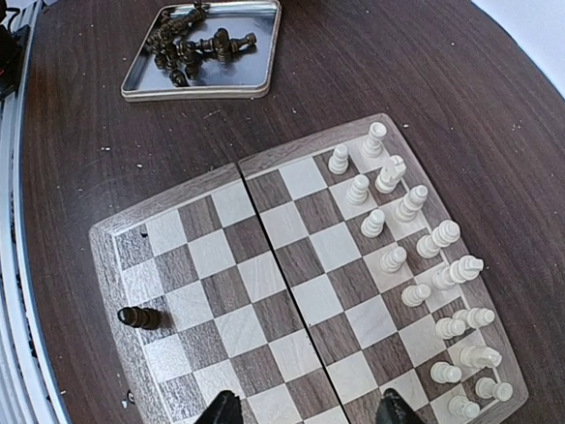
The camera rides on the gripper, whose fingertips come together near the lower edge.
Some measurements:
How far forward must the end effector still travel before its fingertips come level with the dark pawn seen at (x=146, y=318)? Measure in cm.
About 10.0 centimeters.
Along the approach axis only, how far from the fingertips to the board seen at (x=283, y=315)? Measure in cm.
Still 12.0 centimeters.
fingertips to the metal tray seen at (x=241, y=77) under 20 centimeters?
No.
left/right distance from the fingertips to the dark pawn seen at (x=146, y=318)
Measure in cm.
Best guess: 11.0 centimeters left.
Measure the sideways offset of the board seen at (x=283, y=315) from the jaws. Measure in cm.
Something like 1.5 centimeters left.
